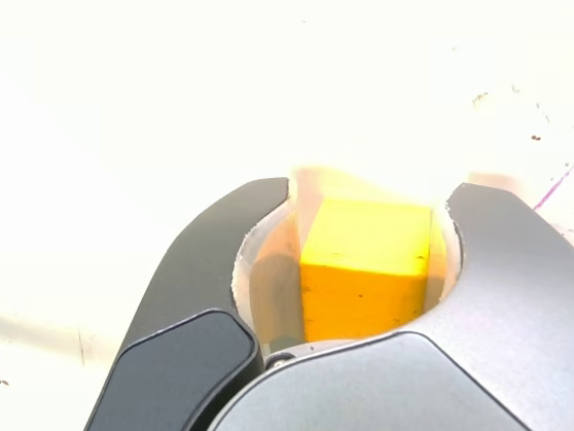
Guess how far the spot at (12, 272) is from the lens. Answer: 25.6 cm
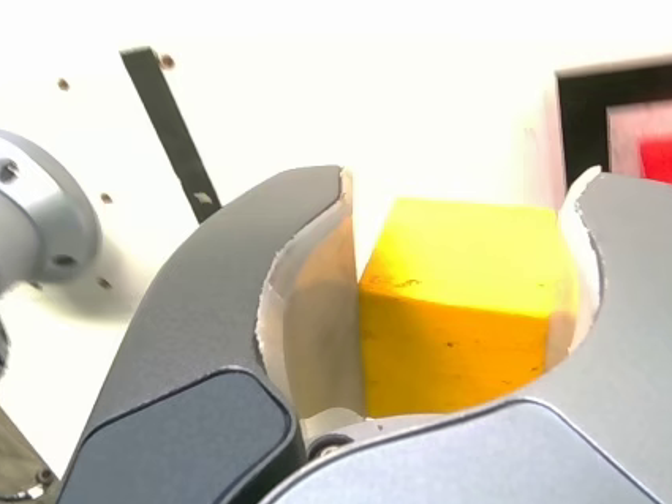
Guess how far the spot at (37, 60) is from the lens. Answer: 30.3 cm
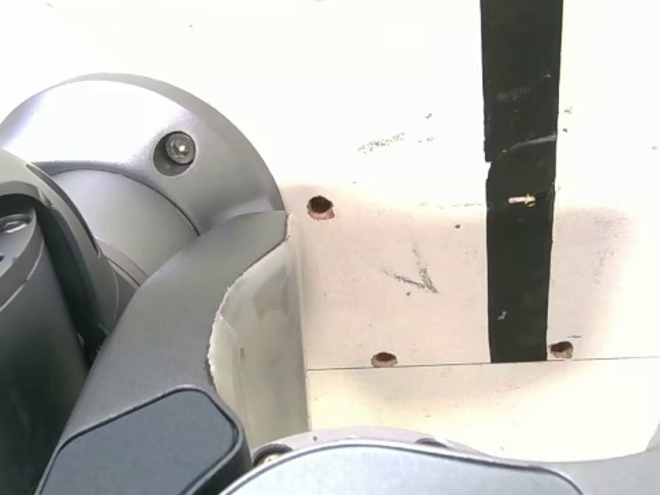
Guess how far the spot at (402, 162) is from the lens. Answer: 16.7 cm
